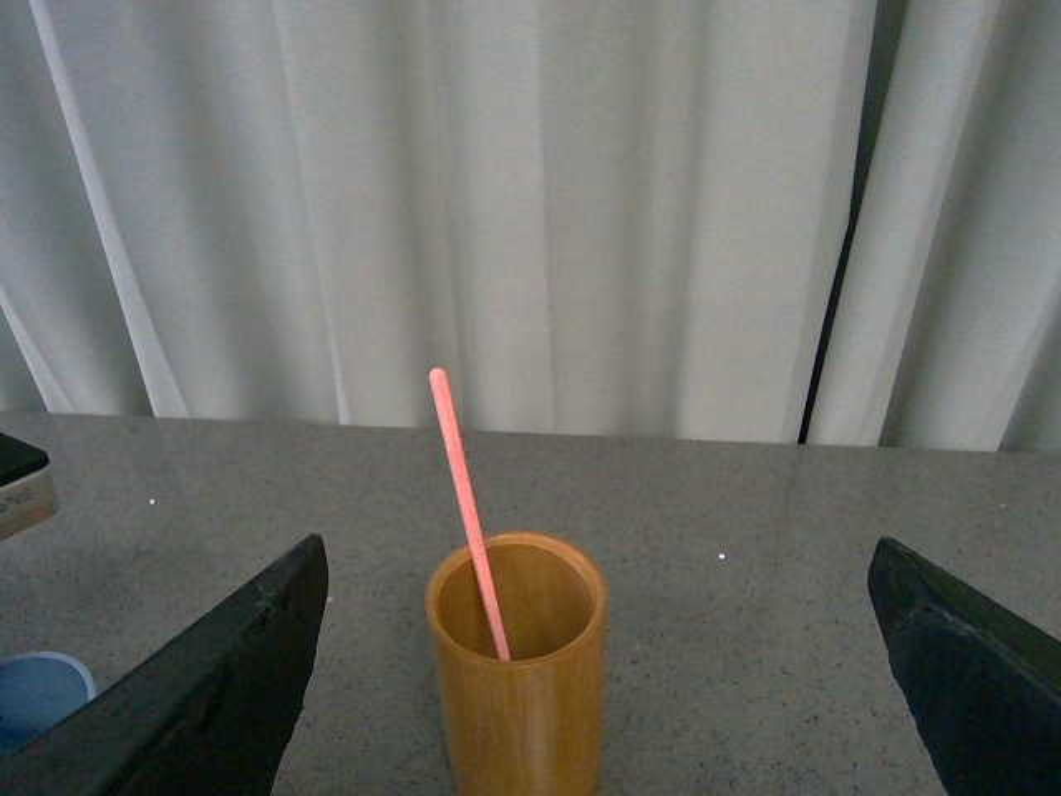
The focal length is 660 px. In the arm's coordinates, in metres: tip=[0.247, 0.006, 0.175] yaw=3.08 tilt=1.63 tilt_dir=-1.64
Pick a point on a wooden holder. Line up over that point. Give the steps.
Wooden holder: at (518, 705)
Where the gripper would land: below the picture
Gap right in the picture ≈ -0.018 m
Gap up in the picture ≈ 0.104 m
Picture right, in the arm's axes = (cos(yaw), sin(yaw)) = (cos(3.08), sin(3.08)) = (-0.998, 0.062)
Picture up, in the arm's axes = (-sin(yaw), cos(yaw)) = (-0.062, -0.998)
Move = gap right * picture right + gap up * picture up = -0.018 * (-0.998, 0.062) + 0.104 * (-0.062, -0.998) = (0.012, -0.105) m
Target = tip + move = (0.247, 0.006) + (0.012, -0.105) = (0.259, -0.099) m
Length of the move = sqrt(0.012^2 + (-0.105)^2) = 0.106 m
Lined up before the move (within 0.02 m)? 0.106 >= 0.02, so no
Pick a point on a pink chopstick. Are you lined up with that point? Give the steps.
Pink chopstick: at (468, 516)
Where the gripper would land: below the picture
Gap right in the picture ≈ -0.041 m
Gap up in the picture ≈ 0.171 m
Picture right, in the arm's axes = (cos(yaw), sin(yaw)) = (cos(3.08), sin(3.08)) = (-0.998, 0.062)
Picture up, in the arm's axes = (-sin(yaw), cos(yaw)) = (-0.062, -0.998)
Move = gap right * picture right + gap up * picture up = -0.041 * (-0.998, 0.062) + 0.171 * (-0.062, -0.998) = (0.030, -0.173) m
Target = tip + move = (0.247, 0.006) + (0.030, -0.173) = (0.277, -0.167) m
Length of the move = sqrt(0.030^2 + (-0.173)^2) = 0.176 m
Lined up (within 0.02 m)? 0.176 >= 0.02, so no
